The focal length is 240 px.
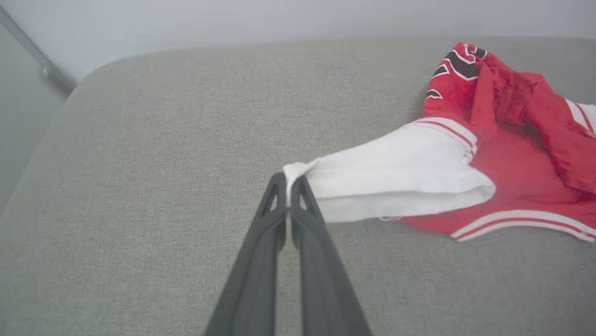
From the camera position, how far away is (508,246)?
0.723 ft

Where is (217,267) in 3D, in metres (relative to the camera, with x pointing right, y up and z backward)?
(-0.073, -0.090, -0.213)

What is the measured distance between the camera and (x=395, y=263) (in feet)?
0.701

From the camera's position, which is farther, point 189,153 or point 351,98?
point 351,98

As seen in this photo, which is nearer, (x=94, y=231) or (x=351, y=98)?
(x=94, y=231)

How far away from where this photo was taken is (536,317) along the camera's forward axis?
196 mm

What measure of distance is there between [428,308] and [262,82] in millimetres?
324

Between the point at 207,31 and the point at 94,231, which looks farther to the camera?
the point at 207,31

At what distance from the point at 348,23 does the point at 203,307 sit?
0.633 m

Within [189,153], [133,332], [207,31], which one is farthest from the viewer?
[207,31]

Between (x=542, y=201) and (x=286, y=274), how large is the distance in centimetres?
26.9

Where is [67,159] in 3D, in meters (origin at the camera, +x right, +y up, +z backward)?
(-0.288, 0.011, -0.281)

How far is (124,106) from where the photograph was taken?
323 mm

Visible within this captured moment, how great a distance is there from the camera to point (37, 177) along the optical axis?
0.896ft

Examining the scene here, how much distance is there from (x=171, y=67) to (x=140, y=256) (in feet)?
0.957

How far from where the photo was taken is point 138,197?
24.7cm

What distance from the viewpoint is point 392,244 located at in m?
0.221

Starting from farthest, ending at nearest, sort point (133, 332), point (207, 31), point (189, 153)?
1. point (207, 31)
2. point (189, 153)
3. point (133, 332)

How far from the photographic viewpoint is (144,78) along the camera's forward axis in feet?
1.168

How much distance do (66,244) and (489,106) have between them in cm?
45.8

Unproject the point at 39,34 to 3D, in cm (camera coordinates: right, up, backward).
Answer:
(-62.3, 32.1, -51.5)

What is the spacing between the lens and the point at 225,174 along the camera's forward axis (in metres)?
0.257

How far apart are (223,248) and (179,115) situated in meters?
0.188
